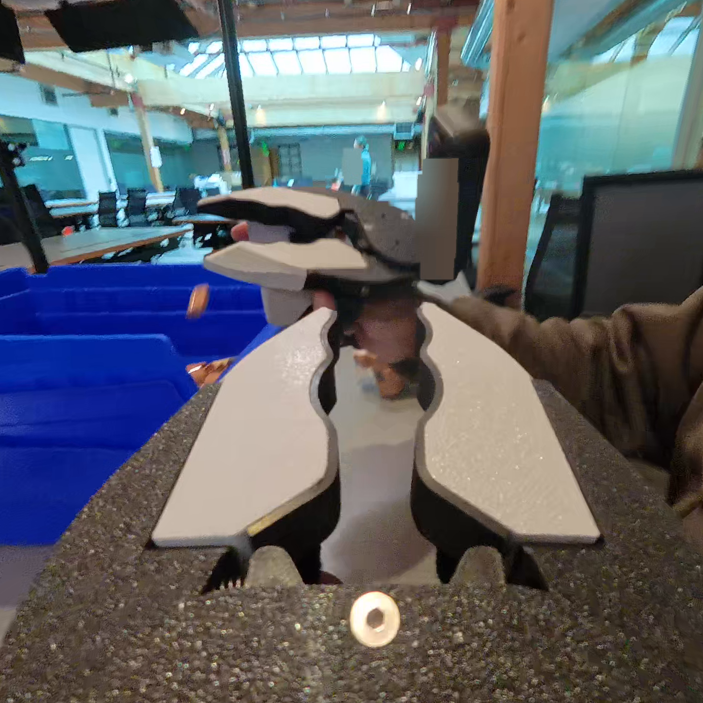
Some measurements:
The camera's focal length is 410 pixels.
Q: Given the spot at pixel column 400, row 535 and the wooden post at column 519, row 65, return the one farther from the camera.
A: wooden post at column 519, row 65
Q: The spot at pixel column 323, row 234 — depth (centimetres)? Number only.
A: 28.2
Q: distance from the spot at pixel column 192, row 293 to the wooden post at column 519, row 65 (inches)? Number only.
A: 62.9
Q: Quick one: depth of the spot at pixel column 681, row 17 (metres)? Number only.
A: 2.477
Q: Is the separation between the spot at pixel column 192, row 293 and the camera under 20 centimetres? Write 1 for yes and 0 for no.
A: 0
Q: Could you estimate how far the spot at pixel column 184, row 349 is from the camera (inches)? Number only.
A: 18.6
